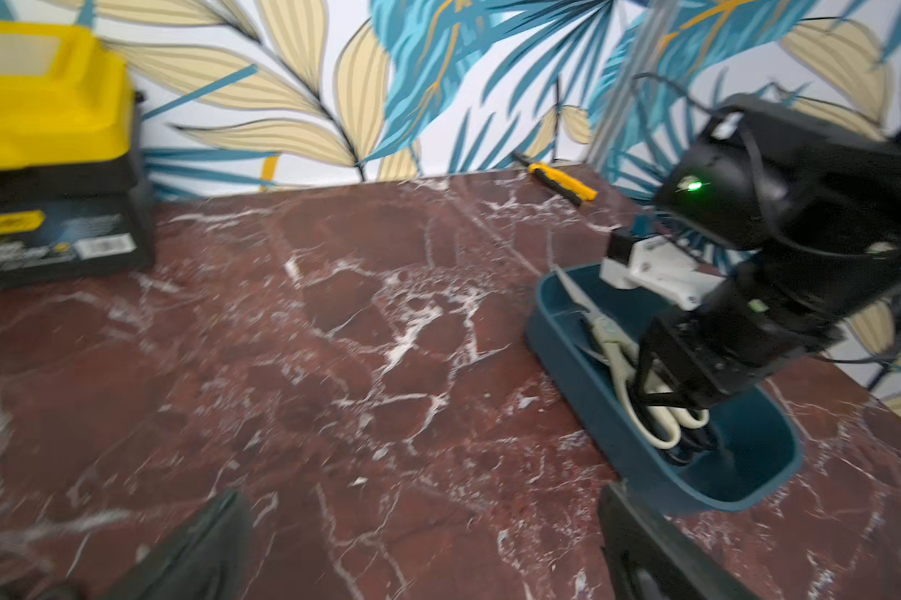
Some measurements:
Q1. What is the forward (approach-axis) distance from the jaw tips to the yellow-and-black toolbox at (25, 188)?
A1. Approx. 24.3 centimeters.

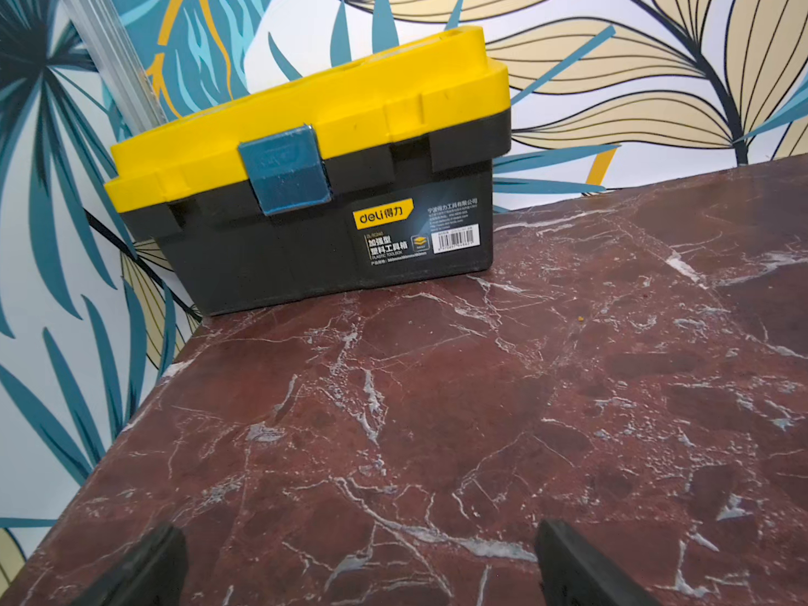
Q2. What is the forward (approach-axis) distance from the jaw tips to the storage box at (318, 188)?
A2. Approx. 26.4 centimeters.

